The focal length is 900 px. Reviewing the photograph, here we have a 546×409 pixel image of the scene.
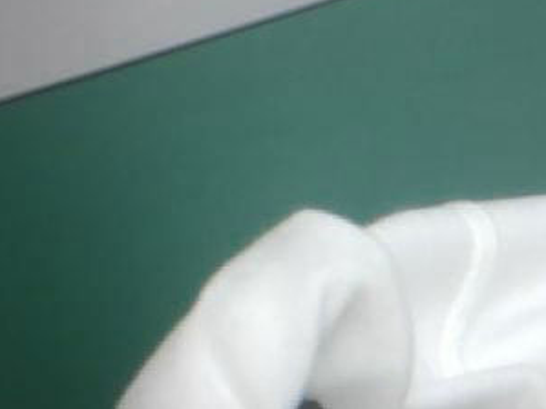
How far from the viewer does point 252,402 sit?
0.10 m

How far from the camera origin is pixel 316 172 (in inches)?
13.04

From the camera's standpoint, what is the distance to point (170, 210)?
0.33 m

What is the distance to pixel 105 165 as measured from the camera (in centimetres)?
33.7

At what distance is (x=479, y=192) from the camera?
0.32 m

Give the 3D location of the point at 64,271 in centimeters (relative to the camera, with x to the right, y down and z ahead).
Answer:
(-7.4, 2.4, 31.7)

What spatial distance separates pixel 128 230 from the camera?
32.4cm

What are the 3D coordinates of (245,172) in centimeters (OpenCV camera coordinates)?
(-1.0, -1.2, 33.3)

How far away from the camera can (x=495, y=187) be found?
0.32 metres

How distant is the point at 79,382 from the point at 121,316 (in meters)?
0.03

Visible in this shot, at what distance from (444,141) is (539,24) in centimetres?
6.5

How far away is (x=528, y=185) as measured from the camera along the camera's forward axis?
324 mm

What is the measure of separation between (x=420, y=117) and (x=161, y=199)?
10.1 centimetres

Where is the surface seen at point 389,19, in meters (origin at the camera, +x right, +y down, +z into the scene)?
(0.046, -0.074, 0.362)

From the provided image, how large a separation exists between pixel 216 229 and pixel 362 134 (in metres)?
0.07

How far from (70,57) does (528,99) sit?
0.18 m

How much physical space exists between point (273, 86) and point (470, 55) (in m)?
0.08

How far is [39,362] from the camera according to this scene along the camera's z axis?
0.30 m
